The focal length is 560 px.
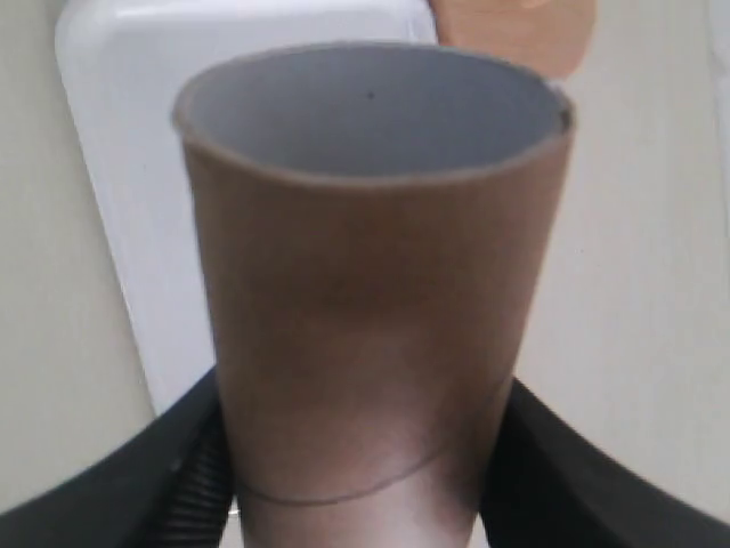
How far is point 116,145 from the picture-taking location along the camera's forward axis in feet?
0.847

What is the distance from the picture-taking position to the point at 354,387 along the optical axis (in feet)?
0.231

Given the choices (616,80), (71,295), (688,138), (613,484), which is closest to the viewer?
(613,484)

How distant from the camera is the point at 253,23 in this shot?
11.30 inches

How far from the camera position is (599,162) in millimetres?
407

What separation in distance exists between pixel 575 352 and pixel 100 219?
32.5 centimetres

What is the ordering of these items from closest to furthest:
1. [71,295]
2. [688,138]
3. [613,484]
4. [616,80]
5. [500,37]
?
[613,484] < [71,295] < [500,37] < [616,80] < [688,138]

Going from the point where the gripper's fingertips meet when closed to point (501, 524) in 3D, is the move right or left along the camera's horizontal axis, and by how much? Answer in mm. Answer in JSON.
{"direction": "right", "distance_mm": 24}

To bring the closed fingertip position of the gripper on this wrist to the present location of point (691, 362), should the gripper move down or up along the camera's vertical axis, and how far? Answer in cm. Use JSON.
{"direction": "down", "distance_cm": 6.2}

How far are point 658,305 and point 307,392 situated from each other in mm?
451

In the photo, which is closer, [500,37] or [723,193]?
[500,37]

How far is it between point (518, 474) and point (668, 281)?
42.7 centimetres

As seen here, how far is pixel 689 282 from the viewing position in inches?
18.39

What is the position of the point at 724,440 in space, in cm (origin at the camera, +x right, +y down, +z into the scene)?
(32.8, 17.1, 51.4)

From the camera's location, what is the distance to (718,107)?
0.465 meters

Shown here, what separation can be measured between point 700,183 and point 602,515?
47.7 centimetres

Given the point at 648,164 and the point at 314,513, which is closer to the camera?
the point at 314,513

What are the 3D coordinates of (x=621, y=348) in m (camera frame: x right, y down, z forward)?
(0.197, 0.075, 0.434)

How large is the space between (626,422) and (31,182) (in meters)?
0.435

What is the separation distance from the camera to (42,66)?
0.244m

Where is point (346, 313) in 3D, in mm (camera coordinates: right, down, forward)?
(-2, 7, 65)

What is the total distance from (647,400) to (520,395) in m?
0.417

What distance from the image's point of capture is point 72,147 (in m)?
0.251

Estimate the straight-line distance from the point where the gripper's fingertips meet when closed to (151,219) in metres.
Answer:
0.184

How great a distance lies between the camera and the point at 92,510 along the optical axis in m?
0.065

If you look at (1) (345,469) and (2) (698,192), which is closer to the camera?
(1) (345,469)

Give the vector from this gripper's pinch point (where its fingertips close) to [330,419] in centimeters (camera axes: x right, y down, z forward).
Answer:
(-0.4, -1.0, -4.8)
